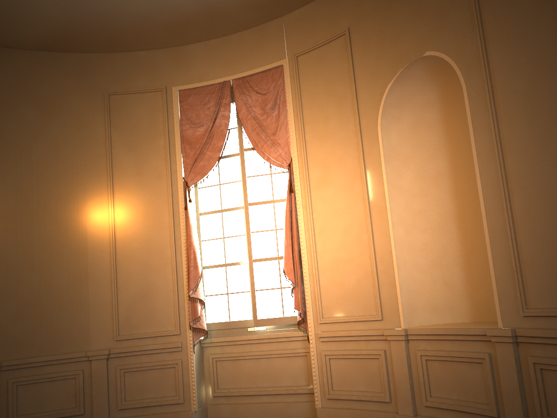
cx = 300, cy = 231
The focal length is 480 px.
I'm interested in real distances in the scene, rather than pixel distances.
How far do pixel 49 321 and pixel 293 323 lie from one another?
2554 mm

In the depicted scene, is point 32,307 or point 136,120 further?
point 136,120

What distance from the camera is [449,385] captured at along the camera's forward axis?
381 cm

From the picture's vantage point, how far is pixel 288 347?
5.11 m

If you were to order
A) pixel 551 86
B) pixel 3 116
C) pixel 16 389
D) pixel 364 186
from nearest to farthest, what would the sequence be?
pixel 551 86 → pixel 364 186 → pixel 16 389 → pixel 3 116

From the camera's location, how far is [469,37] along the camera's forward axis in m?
3.62

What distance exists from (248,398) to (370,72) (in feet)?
11.7

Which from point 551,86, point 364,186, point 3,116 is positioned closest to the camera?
point 551,86

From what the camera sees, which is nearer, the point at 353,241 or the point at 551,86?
the point at 551,86

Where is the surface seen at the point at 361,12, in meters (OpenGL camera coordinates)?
(0.58, 2.08, -4.60)

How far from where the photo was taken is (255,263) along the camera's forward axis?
5.21 m

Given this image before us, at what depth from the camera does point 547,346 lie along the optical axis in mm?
3079

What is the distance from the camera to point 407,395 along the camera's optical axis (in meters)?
4.06

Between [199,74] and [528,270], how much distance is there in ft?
13.5

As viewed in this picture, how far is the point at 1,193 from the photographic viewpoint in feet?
16.6

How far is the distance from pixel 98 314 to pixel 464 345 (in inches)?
147

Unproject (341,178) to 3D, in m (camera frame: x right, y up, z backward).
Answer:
(0.39, 0.51, -4.69)

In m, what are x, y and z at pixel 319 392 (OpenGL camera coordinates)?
(0.18, -1.56, -4.67)

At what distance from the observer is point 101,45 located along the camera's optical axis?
5.46m

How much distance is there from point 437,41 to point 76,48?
13.2 ft

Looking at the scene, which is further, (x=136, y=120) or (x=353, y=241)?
(x=136, y=120)

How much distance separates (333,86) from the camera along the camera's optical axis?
4797mm

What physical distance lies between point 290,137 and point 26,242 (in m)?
3.00
